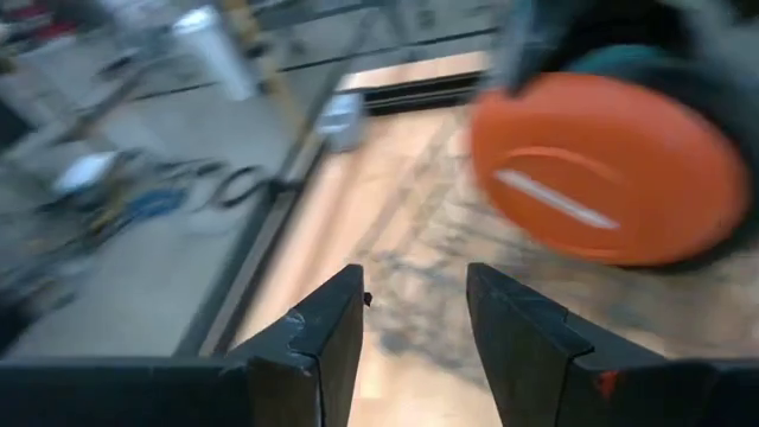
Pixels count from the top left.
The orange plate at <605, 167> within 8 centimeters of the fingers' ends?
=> no
